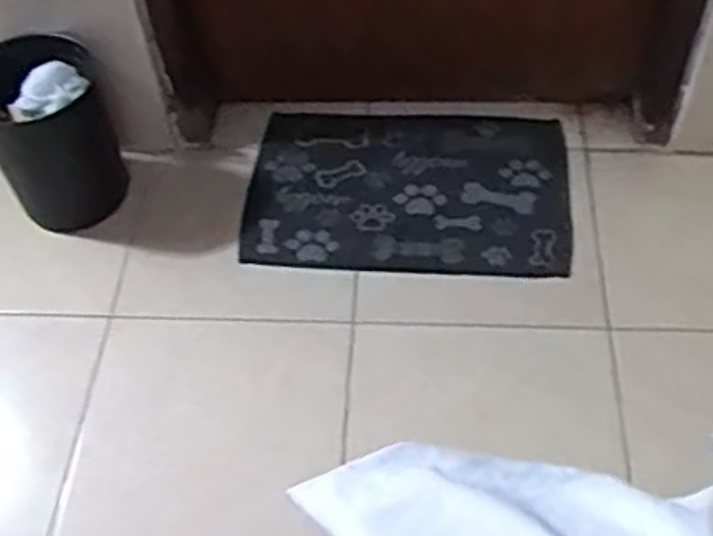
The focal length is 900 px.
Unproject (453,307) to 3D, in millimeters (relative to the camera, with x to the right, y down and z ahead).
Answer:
(158, 65, 1464)

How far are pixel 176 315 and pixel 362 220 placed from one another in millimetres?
364

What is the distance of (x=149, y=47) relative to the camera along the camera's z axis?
1622mm

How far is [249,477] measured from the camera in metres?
1.33

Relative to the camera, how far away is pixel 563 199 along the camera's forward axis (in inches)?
62.07

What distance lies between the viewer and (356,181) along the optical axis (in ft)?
5.39

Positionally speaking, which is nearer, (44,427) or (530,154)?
(44,427)

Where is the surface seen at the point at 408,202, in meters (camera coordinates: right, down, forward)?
(0.093, -0.117, 1.608)

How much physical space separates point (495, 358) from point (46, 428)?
0.72 m

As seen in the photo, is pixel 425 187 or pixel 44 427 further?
pixel 425 187

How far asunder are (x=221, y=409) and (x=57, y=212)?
0.50m

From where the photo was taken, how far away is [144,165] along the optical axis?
1.68m

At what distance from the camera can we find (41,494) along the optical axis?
1372 mm

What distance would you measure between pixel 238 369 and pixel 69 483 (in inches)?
12.16

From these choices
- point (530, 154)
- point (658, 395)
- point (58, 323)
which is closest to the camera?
point (658, 395)

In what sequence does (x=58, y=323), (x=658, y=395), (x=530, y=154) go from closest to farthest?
(x=658, y=395)
(x=58, y=323)
(x=530, y=154)

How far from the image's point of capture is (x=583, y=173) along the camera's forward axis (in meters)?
1.61

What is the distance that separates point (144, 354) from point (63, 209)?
339 millimetres

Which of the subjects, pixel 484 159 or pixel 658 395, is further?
pixel 484 159

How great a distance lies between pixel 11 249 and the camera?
1586 mm

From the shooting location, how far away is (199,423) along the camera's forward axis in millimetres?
1381

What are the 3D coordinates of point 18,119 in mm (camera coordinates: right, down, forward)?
(-573, -251, 1500)

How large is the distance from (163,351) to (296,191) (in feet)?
1.25
